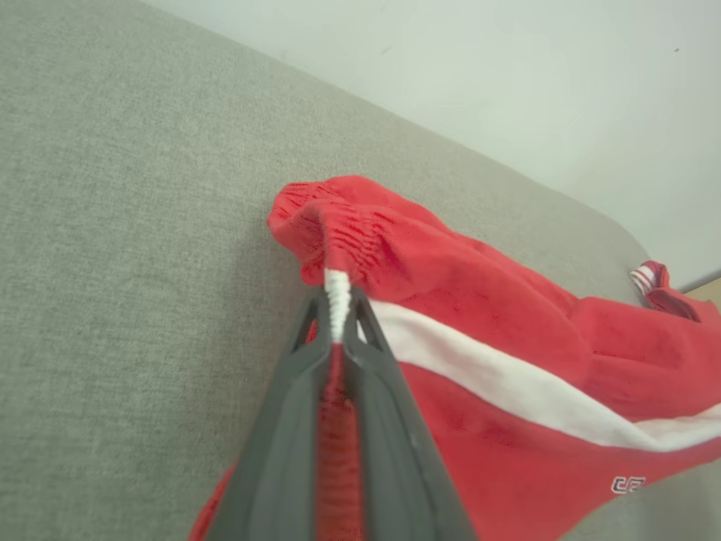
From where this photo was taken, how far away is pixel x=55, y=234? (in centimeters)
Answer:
around 12.7 cm
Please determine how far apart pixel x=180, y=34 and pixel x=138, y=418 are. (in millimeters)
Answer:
around 268 mm
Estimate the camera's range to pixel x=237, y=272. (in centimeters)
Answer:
around 16.2 cm
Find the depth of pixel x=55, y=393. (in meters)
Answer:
around 0.105 m
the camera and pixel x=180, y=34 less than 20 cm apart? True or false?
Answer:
false
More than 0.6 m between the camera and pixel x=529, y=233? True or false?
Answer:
false
